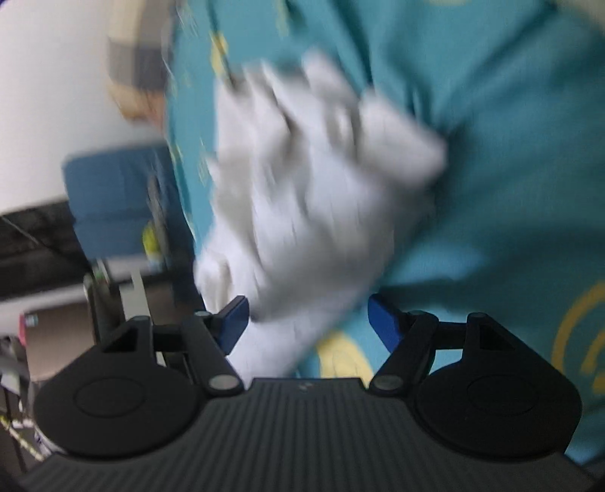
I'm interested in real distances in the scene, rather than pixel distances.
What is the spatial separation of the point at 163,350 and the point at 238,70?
13.37 inches

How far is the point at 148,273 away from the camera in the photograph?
85.1 centimetres

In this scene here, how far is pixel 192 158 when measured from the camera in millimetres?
539

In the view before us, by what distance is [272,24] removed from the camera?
0.23 m

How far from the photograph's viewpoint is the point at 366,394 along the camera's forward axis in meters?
0.05

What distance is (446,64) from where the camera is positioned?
10.2 centimetres

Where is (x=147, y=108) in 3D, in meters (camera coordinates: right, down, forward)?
(-0.568, -0.448, 0.798)

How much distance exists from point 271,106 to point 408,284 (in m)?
0.14

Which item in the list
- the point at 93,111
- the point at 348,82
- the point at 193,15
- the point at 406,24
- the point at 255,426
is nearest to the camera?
the point at 255,426

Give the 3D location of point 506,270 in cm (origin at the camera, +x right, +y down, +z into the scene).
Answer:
(8.9, 1.6, 10.3)

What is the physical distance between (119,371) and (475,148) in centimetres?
15.4

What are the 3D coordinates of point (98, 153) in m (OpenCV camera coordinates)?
(-1.012, -0.399, 1.029)

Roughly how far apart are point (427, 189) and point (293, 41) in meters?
0.18

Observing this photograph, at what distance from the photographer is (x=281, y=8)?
0.21 metres

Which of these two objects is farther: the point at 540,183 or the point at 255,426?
the point at 540,183

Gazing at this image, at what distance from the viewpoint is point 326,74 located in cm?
15.6

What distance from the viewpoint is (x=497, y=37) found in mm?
79

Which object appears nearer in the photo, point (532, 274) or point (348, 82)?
point (532, 274)

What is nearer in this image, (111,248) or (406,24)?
(406,24)

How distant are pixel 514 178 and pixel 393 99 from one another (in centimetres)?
7.2

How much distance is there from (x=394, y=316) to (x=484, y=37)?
12.9 cm

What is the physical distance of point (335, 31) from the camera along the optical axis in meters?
0.16

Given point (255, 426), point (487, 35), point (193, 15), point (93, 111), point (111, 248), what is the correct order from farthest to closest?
point (111, 248) → point (93, 111) → point (193, 15) → point (487, 35) → point (255, 426)
